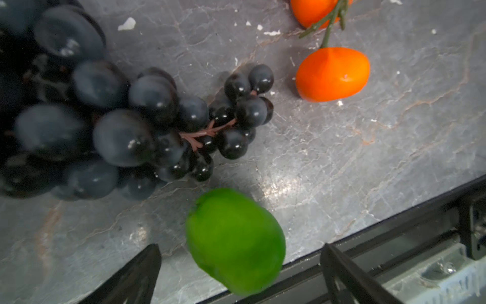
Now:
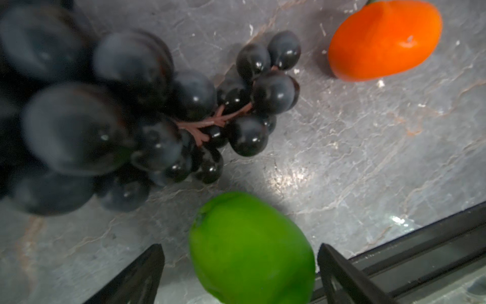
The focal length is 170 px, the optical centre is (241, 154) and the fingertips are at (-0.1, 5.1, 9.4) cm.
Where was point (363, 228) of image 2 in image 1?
[331, 222]
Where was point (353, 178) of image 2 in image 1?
[321, 179]
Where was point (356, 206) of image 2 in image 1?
[325, 203]
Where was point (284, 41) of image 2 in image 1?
[261, 72]
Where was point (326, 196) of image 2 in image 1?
[299, 194]
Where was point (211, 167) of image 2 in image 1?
[204, 168]
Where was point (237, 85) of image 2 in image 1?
[225, 104]
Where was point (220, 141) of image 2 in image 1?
[211, 148]
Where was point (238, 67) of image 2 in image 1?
[225, 90]
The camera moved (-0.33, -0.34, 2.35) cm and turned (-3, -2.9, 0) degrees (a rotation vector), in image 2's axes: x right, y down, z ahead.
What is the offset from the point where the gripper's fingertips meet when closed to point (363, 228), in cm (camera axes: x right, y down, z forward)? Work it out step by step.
In image 1: (331, 222)
Lens distortion: small
With the camera's turn undone = (331, 222) rotated by (3, 2.9, 0) degrees = (340, 214)
Disparity in x = 340 − 363 = -23 px
Pixels from centre = 340 − 241 = 99 px
Depth = (focal length × move right − pixels from centre × move ahead) / disparity = (170 × (-0.33) − 99 × 2.35) / (-23) = (-56.1 − 232.65) / (-23) = -288.75 / (-23) = 12.6 cm
Right of the camera ≈ 9.1 cm
Down from the camera ≈ 5.2 cm
From the fingertips = (right, down, depth) − fingertips = (9.1, 5.2, 12.6) − (-0.1, 5.1, 9.4) = (9.2, 0.1, 3.2) cm
Would the fingertips close on that exact spot? no
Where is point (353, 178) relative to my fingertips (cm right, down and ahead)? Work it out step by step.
In image 1: (321, 179)
Lens distortion: small
With the camera's turn undone = (321, 179) rotated by (3, 2.9, 0) degrees = (331, 170)
Disparity in x = 331 − 353 = -22 px
Pixels from centre = 331 − 241 = 90 px
Depth = (focal length × move right − pixels from centre × move ahead) / disparity = (170 × (-0.33) − 90 × 2.35) / (-22) = (-56.1 − 211.5) / (-22) = -267.6 / (-22) = 12.2 cm
Right of the camera = (x − centre x) × depth / focal length = (353 − 241) × 12.2 / 170 = 8.0 cm
Down from the camera = (y − centre y) × depth / focal length = (178 − 154) × 12.2 / 170 = 1.7 cm
From the fingertips = (right, down, depth) − fingertips = (8.0, 1.7, 12.2) − (-0.1, 5.1, 9.4) = (8.1, -3.4, 2.8) cm
Would the fingertips close on that exact spot? no
